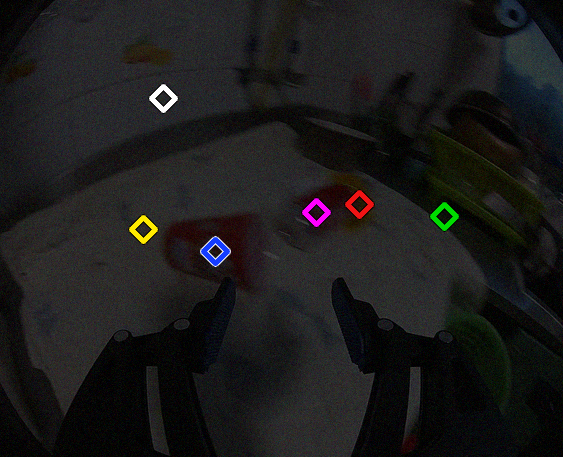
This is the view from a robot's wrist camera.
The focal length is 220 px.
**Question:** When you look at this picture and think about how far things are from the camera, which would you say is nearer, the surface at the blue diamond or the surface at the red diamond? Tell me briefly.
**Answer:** I'd say the surface at the blue diamond.

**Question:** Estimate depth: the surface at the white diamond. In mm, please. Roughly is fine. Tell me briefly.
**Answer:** 300 millimetres or so.

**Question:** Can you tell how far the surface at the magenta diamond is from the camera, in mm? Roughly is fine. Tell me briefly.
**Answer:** Roughly 257 millimetres.

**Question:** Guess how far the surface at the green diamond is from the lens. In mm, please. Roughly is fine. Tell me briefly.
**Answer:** The depth is 428 millimetres.

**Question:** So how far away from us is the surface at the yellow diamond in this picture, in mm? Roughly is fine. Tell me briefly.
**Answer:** The camera is 279 millimetres from the surface at the yellow diamond.

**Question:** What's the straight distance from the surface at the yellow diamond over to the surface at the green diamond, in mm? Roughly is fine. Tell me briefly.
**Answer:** Looks like 630 millimetres.

